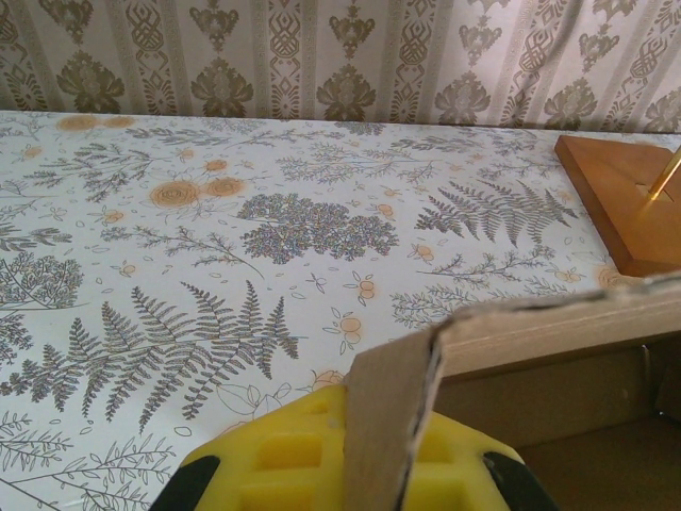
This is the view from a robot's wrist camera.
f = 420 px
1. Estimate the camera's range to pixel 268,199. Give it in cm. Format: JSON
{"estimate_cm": 35.7}
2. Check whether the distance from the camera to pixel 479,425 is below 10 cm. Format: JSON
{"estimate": false}
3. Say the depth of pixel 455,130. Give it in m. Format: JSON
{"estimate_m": 0.492}
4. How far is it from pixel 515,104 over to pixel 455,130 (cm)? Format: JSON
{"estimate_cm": 8.9}
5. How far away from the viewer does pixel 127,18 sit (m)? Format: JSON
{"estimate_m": 0.414}
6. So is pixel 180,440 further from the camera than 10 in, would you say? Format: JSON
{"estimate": false}
